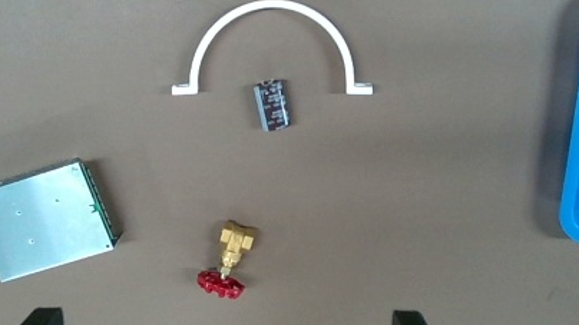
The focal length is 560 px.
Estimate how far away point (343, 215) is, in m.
0.602
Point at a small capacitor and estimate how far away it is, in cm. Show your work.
Pixel: (268, 92)
Opposite edges: (267, 80), (277, 129)
Size in pixels = √((277 - 267)² + (129 - 80)²) = 50 px
Real size ≈ 5.0 cm
Distance = focal length × real size / size in pixels = 560 × 5.0 / 50 = 56.0 cm
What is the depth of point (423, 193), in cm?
59.7
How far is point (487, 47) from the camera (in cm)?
56.1
